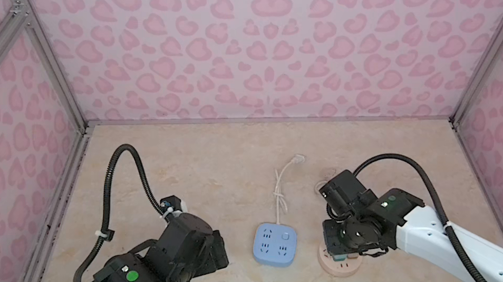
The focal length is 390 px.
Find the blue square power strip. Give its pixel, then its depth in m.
(276, 244), 0.935 m
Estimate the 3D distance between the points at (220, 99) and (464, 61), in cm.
70.5
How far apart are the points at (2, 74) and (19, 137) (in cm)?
15.3
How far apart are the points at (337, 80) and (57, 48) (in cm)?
78.3
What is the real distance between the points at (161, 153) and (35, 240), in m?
0.40
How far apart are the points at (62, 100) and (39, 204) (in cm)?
31.7
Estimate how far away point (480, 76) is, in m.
1.11
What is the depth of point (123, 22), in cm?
101.1
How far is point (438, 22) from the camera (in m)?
1.02
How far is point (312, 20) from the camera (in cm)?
101.3
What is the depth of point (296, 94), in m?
1.20
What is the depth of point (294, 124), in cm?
122.9
